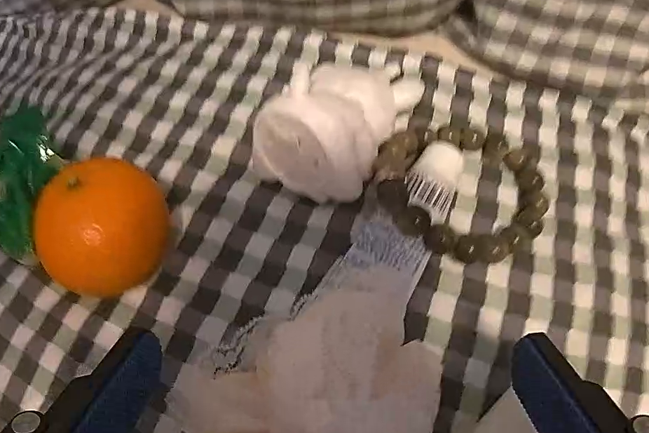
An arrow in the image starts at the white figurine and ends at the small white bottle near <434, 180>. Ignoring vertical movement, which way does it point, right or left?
right
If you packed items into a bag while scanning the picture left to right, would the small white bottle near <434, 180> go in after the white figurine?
yes
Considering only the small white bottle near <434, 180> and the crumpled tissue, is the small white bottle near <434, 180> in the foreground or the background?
the background
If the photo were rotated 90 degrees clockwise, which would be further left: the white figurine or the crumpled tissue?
the crumpled tissue
